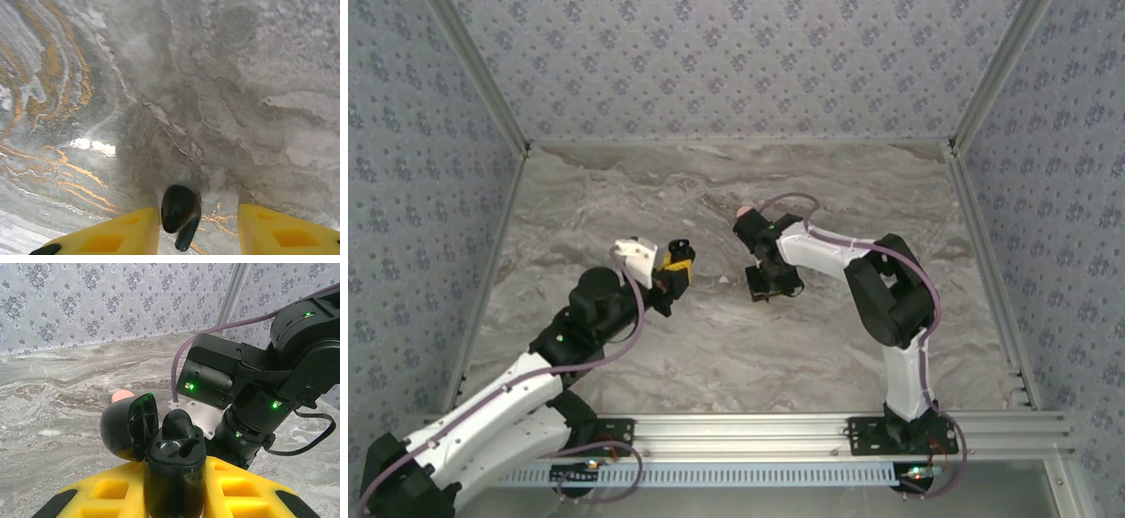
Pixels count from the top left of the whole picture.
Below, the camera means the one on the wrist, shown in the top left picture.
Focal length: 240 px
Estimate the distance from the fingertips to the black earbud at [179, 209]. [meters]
That's about 0.015 meters.
